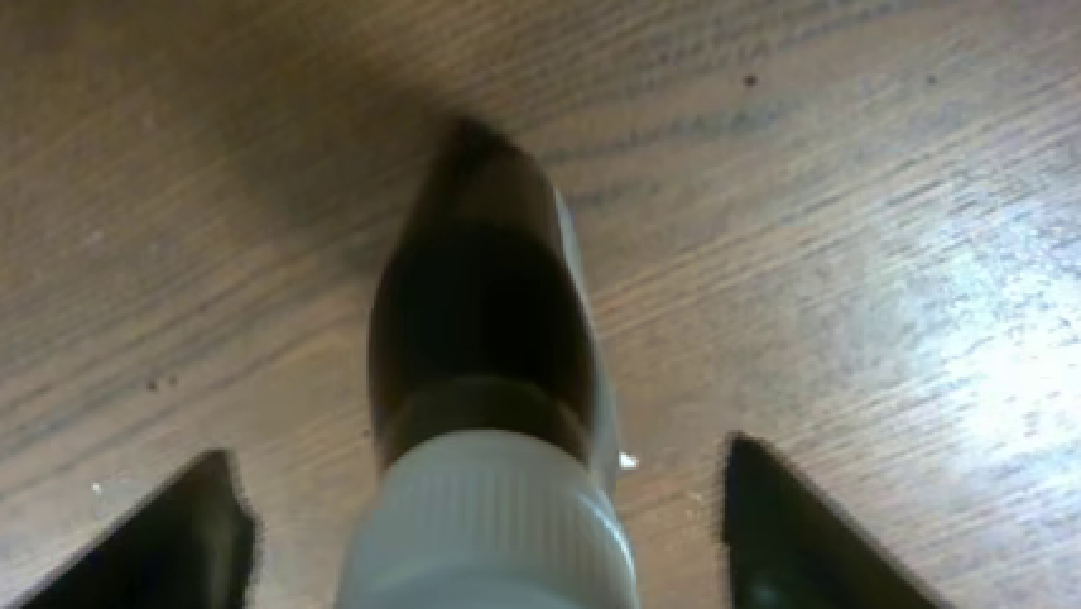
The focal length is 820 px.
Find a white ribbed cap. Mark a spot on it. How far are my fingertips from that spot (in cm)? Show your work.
Where the fingertips would meet: pixel (445, 495), depth ≈ 9.5 cm
White ribbed cap: pixel (491, 559), depth ≈ 6.9 cm
Ahead = object depth - fingertip depth = 6.9 - 9.5 = -2.6 cm
Right of the fingertips ≈ 0.4 cm
Down from the fingertips ≈ -0.4 cm
Total distance = sqrt(ahead^2 + right^2 + down^2) = sqrt((-2.6)^2 + 0.4^2 + (-0.4)^2) = 2.7 cm
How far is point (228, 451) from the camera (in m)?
0.199
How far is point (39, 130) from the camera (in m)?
0.179
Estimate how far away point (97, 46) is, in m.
0.172
